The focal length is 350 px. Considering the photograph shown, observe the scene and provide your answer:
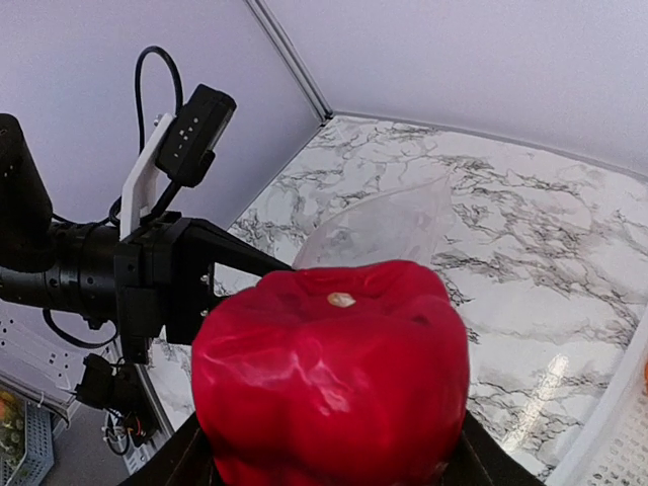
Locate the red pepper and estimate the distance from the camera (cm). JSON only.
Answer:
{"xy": [334, 376], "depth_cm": 6.2}

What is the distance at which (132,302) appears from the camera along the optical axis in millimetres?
150

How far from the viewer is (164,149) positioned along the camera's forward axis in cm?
16.7

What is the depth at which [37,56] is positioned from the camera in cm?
44.0

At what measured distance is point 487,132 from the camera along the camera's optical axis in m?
0.554

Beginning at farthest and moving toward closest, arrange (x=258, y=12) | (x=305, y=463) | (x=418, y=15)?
(x=258, y=12) → (x=418, y=15) → (x=305, y=463)

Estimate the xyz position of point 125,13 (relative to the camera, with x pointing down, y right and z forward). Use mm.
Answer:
(-444, -374, 515)

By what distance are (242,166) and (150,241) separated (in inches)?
26.50

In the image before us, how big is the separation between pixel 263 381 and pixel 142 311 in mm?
113

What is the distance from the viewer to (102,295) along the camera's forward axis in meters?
0.168

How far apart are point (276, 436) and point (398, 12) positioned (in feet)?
1.966

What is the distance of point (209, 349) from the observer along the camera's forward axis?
70 mm

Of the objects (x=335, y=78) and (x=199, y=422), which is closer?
(x=199, y=422)

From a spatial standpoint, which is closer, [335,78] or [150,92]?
[150,92]

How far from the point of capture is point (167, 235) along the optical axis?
0.167m

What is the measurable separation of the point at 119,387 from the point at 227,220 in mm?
450

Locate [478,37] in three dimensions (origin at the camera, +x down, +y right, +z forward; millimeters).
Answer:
(-296, 239, 416)

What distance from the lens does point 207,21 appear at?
62.7cm
